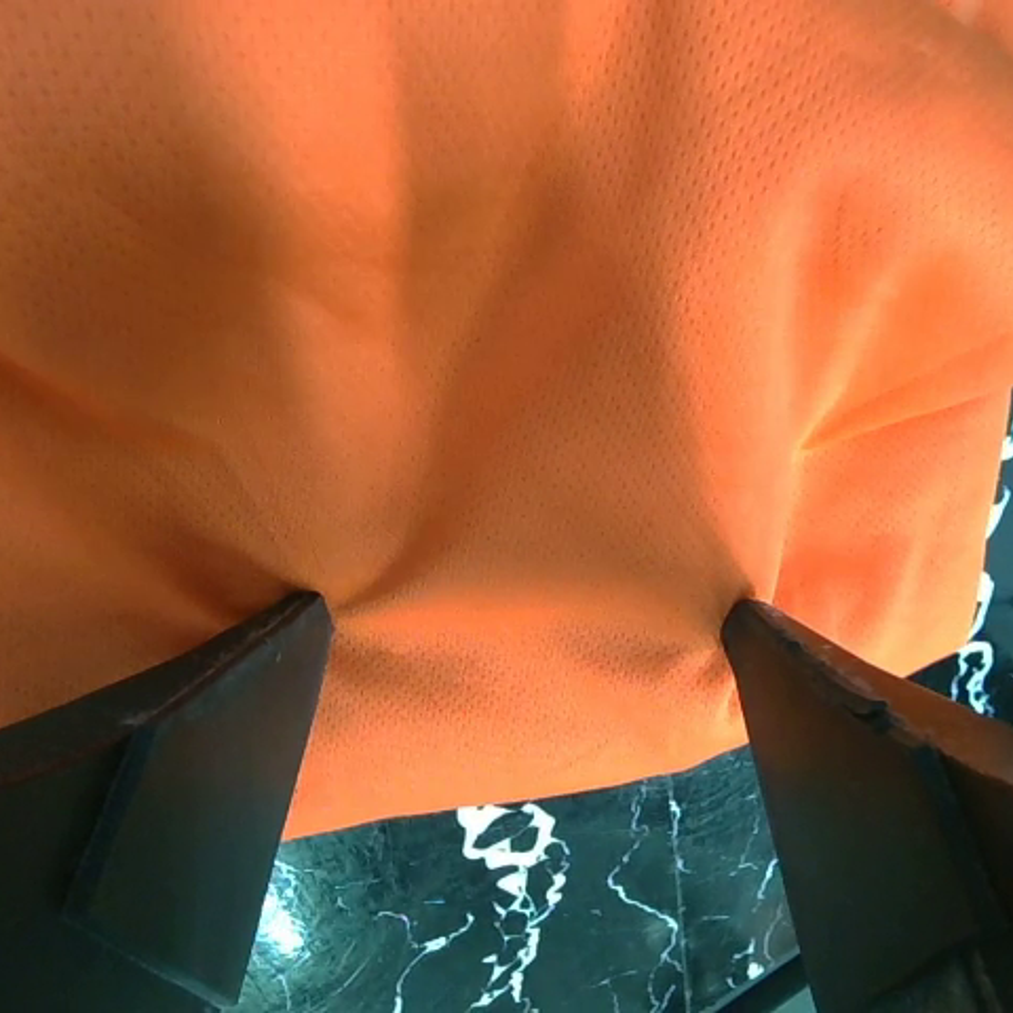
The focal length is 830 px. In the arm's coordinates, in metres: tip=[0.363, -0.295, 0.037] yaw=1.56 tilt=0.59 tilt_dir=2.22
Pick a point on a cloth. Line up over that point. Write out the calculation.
Cloth: pixel (490, 317)
Going straight down, the gripper lands at: (522, 621)
Gap right in the picture ≈ -0.005 m
Gap up in the picture ≈ 0.056 m
Picture right, in the arm's axes = (cos(yaw), sin(yaw)) = (cos(1.56), sin(1.56)) = (0.011, 1.000)
Picture up, in the arm's axes = (-sin(yaw), cos(yaw)) = (-1.000, 0.011)
Move = gap right * picture right + gap up * picture up = -0.005 * (0.011, 1.000) + 0.056 * (-1.000, 0.011) = (-0.056, -0.004) m
New position = tip + move = (0.363, -0.295) + (-0.056, -0.004) = (0.307, -0.299) m
Length of the move = sqrt((-0.056)^2 + (-0.004)^2) = 0.056 m
Lined up to begin with (within 0.02 m)? 0.056 >= 0.02, so no
